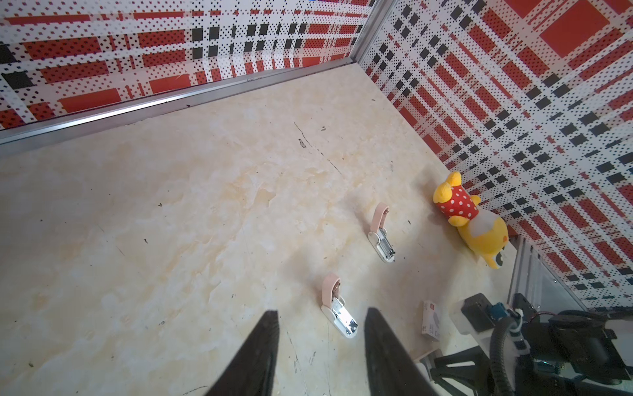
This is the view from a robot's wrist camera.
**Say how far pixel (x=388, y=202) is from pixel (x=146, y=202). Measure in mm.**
434 millimeters

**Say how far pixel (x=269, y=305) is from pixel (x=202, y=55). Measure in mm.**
430 millimeters

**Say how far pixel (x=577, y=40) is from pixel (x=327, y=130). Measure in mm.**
530 millimeters

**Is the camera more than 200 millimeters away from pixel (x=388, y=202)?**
yep

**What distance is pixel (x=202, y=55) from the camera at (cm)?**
41.8 centimeters

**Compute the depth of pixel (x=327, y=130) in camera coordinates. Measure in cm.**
51.5 centimeters

